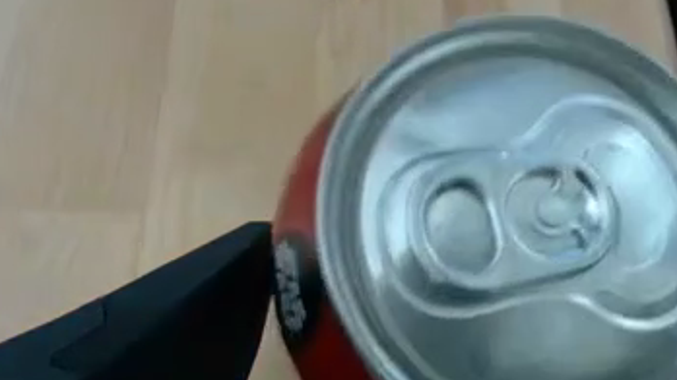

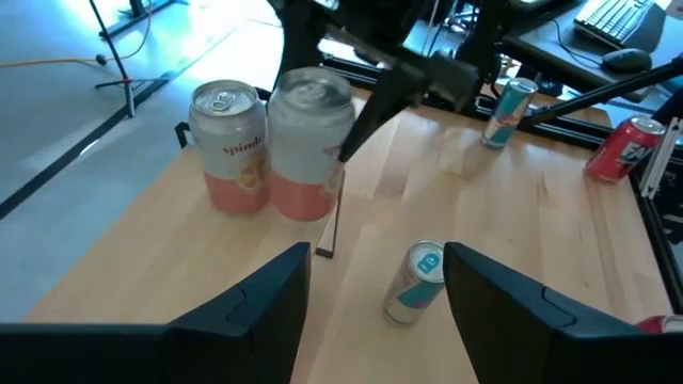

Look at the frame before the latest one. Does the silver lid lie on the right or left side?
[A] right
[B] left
[A]

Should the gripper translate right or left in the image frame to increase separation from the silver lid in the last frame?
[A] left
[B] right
[B]

